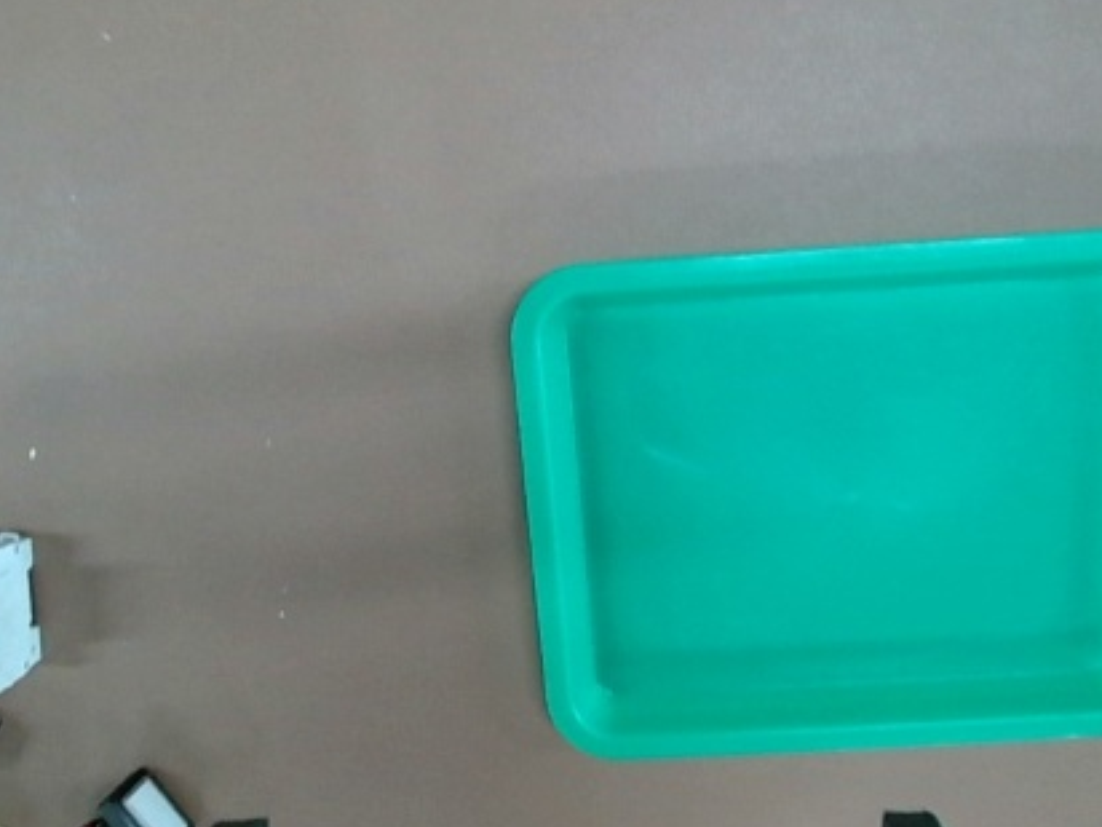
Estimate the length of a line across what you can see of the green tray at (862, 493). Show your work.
Real span ≈ 26.1 cm
Edges: (851, 247), (883, 744)
Span in the image = √((883 - 851)² + (744 - 247)²) = 498 px
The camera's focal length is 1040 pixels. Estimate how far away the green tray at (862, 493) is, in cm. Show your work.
Depth = focal length × real span / span in the image = 1040 × 26.1 / 498 = 54.5 cm
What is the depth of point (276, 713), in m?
0.59
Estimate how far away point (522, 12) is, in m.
0.49
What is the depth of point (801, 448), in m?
0.54
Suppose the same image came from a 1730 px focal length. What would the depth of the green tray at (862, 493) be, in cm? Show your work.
Depth = focal length × real span / span in the image = 1730 × 26.1 / 498 = 90.7 cm
